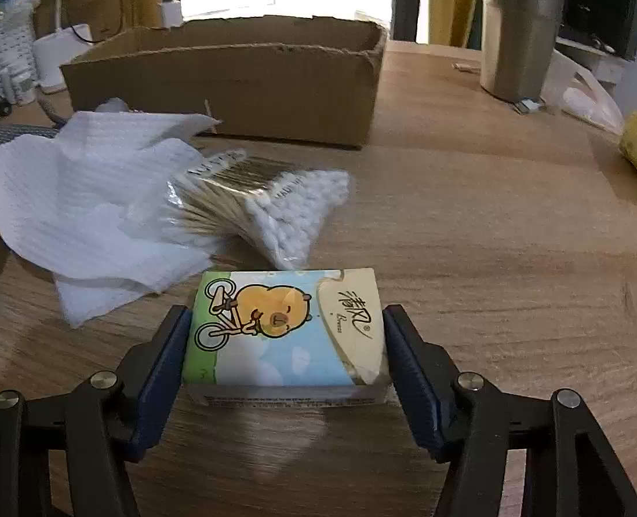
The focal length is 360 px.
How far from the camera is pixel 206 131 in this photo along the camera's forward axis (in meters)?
0.24

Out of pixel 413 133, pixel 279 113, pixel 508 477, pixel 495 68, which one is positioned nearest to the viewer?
pixel 508 477

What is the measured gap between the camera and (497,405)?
7.1 cm

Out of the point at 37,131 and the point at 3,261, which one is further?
the point at 37,131

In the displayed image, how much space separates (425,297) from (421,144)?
13.5 centimetres

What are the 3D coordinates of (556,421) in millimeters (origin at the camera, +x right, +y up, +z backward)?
(55, -39, -63)

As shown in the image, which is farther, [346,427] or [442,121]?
[442,121]

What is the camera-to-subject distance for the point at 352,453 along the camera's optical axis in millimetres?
108

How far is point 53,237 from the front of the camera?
137 mm

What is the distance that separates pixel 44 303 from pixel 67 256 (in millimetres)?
32

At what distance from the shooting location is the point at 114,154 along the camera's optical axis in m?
0.15

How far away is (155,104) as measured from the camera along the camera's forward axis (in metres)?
0.23

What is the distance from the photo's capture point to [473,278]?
0.16m

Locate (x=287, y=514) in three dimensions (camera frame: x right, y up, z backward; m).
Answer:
(-0.007, -0.083, -0.093)

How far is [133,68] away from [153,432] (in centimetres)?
23.4

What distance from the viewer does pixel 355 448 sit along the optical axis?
10.9 centimetres

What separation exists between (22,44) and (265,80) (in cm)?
44.7

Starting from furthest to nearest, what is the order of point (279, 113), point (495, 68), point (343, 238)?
point (495, 68)
point (279, 113)
point (343, 238)

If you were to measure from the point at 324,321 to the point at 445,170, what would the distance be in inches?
6.13

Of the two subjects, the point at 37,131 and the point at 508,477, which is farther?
the point at 37,131

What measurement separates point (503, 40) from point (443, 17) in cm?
71.0

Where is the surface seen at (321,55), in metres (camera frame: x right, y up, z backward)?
(0.004, 0.113, -0.178)

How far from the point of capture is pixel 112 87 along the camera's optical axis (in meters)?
0.22
